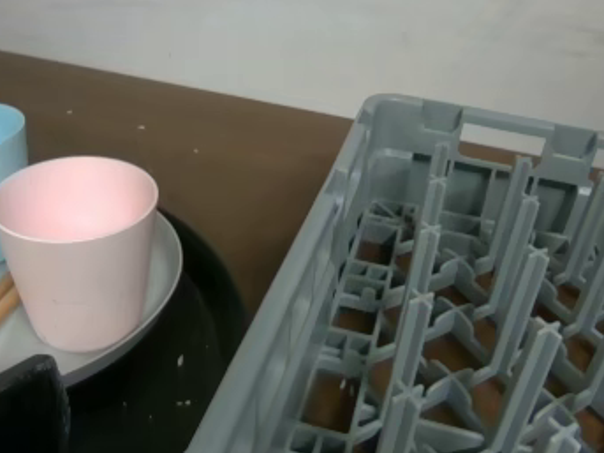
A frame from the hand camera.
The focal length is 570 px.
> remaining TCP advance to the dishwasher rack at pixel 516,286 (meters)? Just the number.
0.170
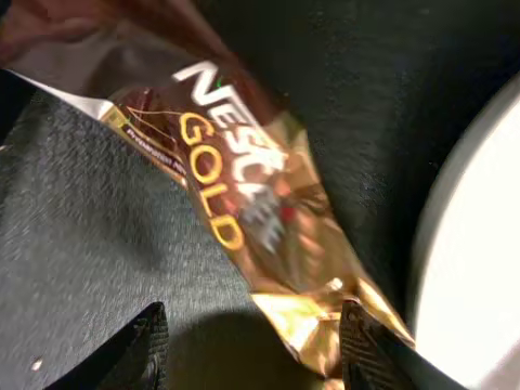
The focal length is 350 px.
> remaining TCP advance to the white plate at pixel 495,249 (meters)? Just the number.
0.034
